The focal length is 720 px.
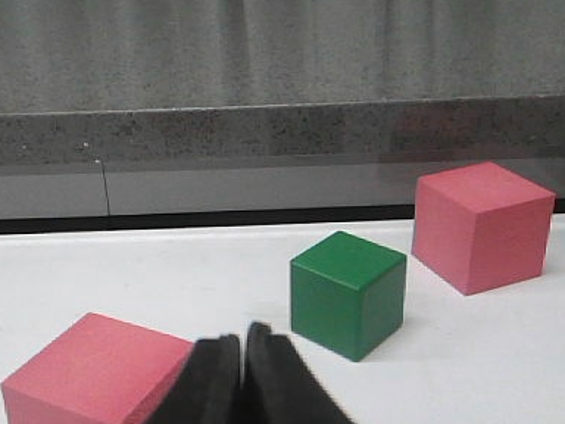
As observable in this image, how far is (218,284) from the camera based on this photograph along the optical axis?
1.592 feet

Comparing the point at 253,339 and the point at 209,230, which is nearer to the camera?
the point at 253,339

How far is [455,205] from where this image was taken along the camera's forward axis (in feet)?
1.518

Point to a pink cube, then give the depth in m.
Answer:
(100, 398), 0.294 m

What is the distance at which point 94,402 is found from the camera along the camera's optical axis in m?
0.291

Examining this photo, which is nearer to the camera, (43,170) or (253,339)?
(253,339)

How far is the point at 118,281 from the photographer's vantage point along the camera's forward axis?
48.9 centimetres

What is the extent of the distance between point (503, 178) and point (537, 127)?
0.069 m

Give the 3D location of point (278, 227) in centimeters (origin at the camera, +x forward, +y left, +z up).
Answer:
(56.0, 0.3, -1.2)

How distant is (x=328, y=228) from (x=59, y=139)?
21.2 centimetres

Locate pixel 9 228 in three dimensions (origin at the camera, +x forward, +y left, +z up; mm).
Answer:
(559, 215, -13)

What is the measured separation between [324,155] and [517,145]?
14.0cm

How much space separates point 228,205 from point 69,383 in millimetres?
278

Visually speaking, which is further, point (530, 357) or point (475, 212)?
point (475, 212)

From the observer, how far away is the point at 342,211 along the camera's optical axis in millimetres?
572

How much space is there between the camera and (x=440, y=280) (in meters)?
0.489

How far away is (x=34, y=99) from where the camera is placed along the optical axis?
21.16 inches

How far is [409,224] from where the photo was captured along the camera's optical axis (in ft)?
1.848
